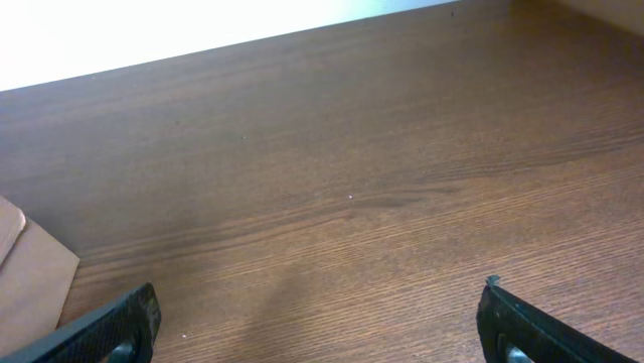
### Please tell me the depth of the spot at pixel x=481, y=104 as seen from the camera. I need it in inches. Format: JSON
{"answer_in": 14.8}

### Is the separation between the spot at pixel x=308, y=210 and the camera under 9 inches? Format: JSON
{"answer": false}

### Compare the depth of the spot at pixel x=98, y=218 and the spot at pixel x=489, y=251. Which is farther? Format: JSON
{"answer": "spot at pixel x=98, y=218"}

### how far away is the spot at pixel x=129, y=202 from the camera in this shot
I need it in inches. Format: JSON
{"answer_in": 12.6}

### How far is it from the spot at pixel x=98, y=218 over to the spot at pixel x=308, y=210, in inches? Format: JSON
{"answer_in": 8.0}

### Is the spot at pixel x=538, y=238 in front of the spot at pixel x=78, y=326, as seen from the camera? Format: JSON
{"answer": false}

